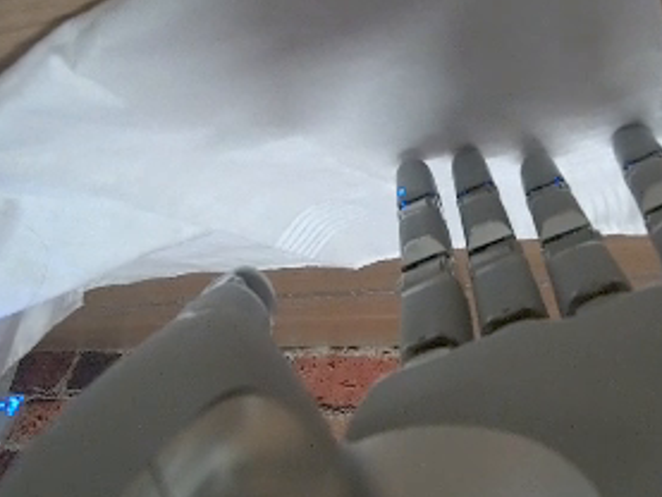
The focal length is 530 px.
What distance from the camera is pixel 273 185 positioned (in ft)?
0.686

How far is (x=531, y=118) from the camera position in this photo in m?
0.148

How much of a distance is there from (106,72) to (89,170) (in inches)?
2.28

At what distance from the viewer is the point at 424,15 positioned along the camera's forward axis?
124 mm

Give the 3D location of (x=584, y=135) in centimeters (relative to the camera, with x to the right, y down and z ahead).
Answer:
(7.9, -3.2, 15.1)

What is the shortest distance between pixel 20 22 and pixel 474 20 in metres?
0.128

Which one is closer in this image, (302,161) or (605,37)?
(605,37)

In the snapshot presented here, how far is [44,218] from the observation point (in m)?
0.248

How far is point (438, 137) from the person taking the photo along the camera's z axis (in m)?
0.167

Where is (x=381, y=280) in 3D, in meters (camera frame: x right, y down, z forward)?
(0.039, 0.021, 0.391)

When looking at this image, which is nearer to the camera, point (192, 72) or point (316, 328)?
point (192, 72)

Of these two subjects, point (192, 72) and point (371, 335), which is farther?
point (371, 335)

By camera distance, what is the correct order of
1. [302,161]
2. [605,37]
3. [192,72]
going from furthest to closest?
[302,161] > [192,72] > [605,37]

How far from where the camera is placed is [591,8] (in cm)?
11.3

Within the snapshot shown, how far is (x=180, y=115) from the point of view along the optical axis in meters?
0.176

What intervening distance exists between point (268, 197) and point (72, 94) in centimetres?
7.3

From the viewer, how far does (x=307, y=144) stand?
18.2 centimetres

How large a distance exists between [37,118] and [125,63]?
46 mm

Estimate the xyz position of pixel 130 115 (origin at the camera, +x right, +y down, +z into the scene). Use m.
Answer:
(-0.060, -0.039, 0.178)

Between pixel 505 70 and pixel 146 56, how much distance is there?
0.098 m

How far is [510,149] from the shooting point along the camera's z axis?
0.535 ft

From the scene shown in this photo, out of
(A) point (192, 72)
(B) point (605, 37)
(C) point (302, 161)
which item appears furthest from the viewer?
(C) point (302, 161)

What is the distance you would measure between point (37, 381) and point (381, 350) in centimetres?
58.8
